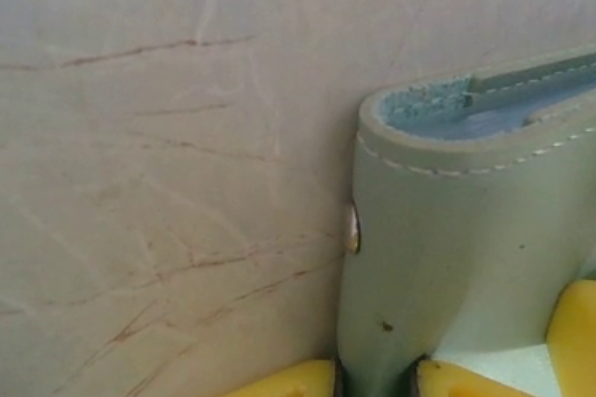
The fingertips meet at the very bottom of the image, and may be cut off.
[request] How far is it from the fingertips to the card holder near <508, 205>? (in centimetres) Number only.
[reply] 3.9
